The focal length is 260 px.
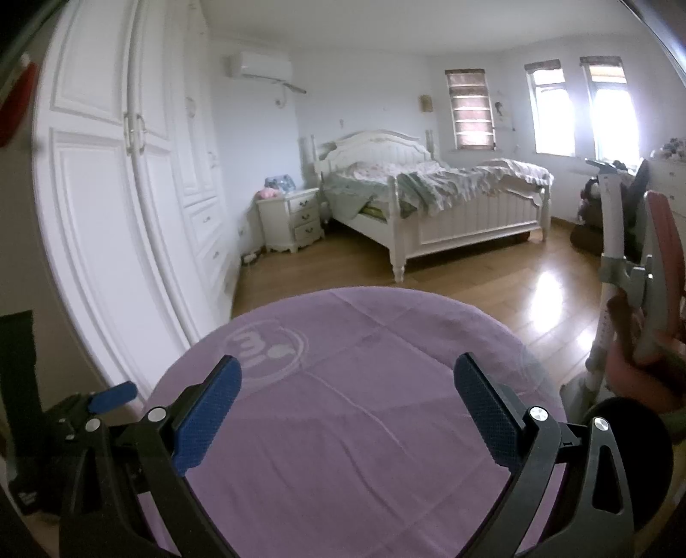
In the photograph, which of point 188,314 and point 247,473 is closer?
point 247,473

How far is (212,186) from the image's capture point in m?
1.686

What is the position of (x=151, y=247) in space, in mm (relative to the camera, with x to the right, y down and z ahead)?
(-607, -122, 667)

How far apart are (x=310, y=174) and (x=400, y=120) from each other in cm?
161.5

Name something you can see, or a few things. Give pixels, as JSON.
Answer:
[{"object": "red backrest", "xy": [660, 257]}]

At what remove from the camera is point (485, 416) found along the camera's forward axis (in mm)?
79

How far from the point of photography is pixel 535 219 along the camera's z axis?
2.079m

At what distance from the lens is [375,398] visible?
29.6 cm

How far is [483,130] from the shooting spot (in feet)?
10.620

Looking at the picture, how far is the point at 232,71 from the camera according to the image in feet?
6.403

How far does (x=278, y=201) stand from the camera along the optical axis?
8.458 ft

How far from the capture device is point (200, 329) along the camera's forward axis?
92.8 centimetres

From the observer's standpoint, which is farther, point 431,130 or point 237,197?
point 431,130

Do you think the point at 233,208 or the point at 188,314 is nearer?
the point at 188,314

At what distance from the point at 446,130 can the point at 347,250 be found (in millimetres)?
2812

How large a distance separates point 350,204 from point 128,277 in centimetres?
218.6

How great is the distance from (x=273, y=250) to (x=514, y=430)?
9.729 ft

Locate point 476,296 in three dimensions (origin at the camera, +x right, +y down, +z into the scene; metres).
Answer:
(0.823, 0.059, 1.510)
